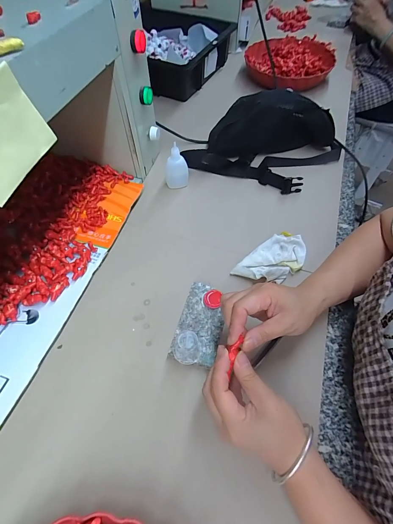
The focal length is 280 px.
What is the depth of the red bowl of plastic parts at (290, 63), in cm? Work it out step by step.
Edge pixels: (244, 59), (335, 63)
Actual size ≈ 26.8 cm
Apparent size = sqrt((335 - 244)^2 + (63 - 59)^2) = 91 px
Depth = focal length * actual size / apparent size = 280 * 26.8 / 91 = 82.5 cm
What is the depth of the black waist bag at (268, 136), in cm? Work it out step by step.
Edge pixels: (181, 154), (341, 148)
Actual size ≈ 32.5 cm
Apparent size = sqrt((341 - 181)^2 + (154 - 148)^2) = 160 px
Depth = focal length * actual size / apparent size = 280 * 32.5 / 160 = 56.9 cm
